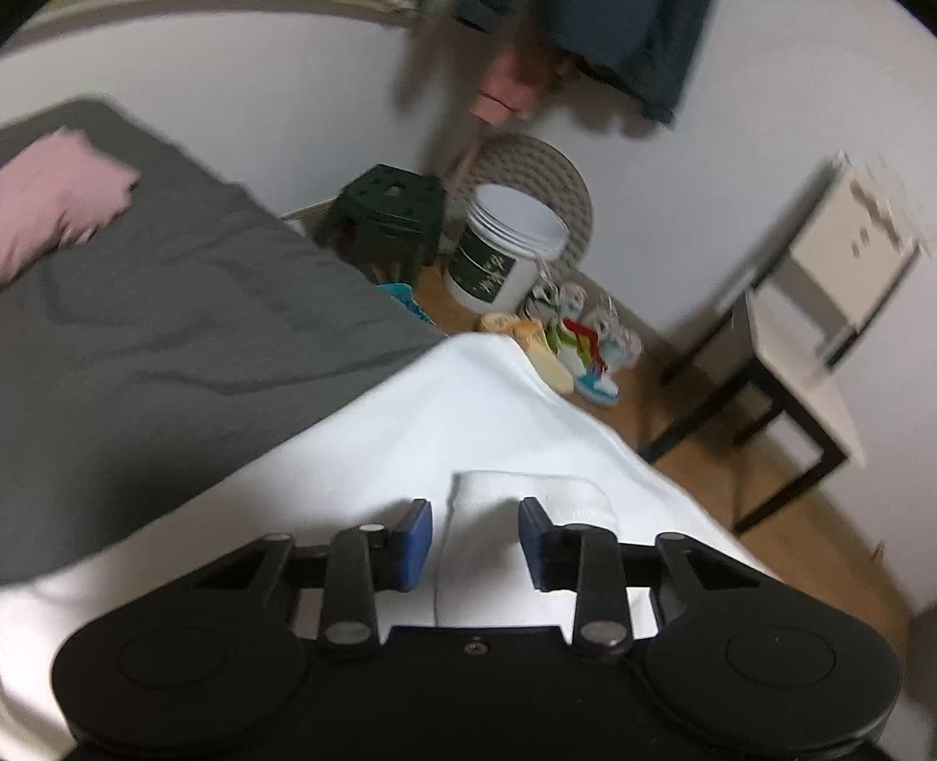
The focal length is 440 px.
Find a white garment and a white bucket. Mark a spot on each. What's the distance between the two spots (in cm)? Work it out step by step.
White garment: at (469, 405), depth ≈ 21.6 cm
White bucket: at (492, 270), depth ≈ 99.2 cm
Gap in the image plane ≈ 32.3 cm
Depth gap = 99.2 − 21.6 = 77.6 cm
Distance = √(gap in the image plane² + depth gap²) = √(32.3² + 77.6²) = 84.1 cm
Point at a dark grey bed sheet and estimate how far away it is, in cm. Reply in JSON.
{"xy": [167, 350], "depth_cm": 16.9}
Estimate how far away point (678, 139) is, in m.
0.958
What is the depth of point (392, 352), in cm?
22.5
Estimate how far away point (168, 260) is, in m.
0.198
